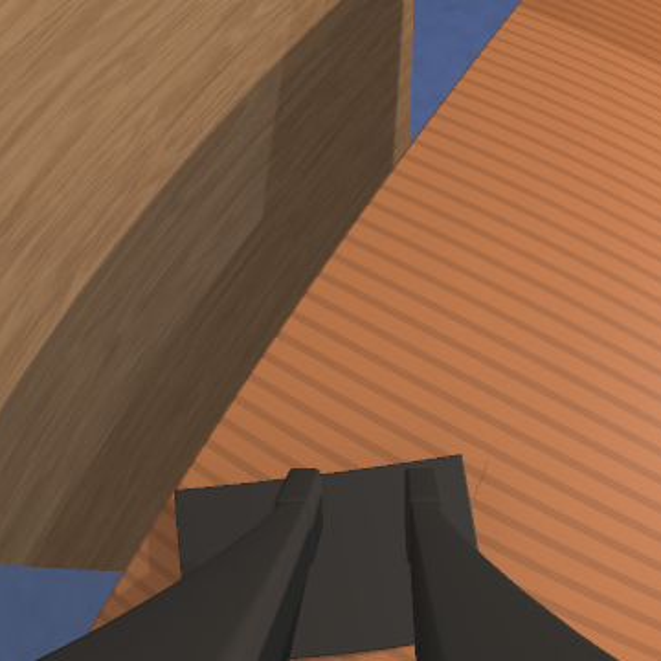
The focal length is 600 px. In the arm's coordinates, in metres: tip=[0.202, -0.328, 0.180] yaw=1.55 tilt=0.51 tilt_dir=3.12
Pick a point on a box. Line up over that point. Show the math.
Box: pixel (349, 553)
Going straight down, the gripper lands at: (374, 521)
Gap right in the picture ≈ -0.010 m
Gap up in the picture ≈ -0.012 m
Picture right, in the arm's axes = (cos(yaw), sin(yaw)) = (cos(1.55), sin(1.55)) = (0.021, 1.000)
Picture up, in the arm's axes = (-sin(yaw), cos(yaw)) = (-1.000, 0.021)
Move = gap right × picture right + gap up × picture up = -0.010 × (0.021, 1.000) + (-0.012) × (-1.000, 0.021) = (0.012, -0.010) m
New position = tip + move = (0.202, -0.328) + (0.012, -0.010) = (0.214, -0.338) m
Length of the move = √(0.012² + (-0.010)²) = 0.016 m
Lined up before moving (within 0.02 m)? 0.016 < 0.02, so yes
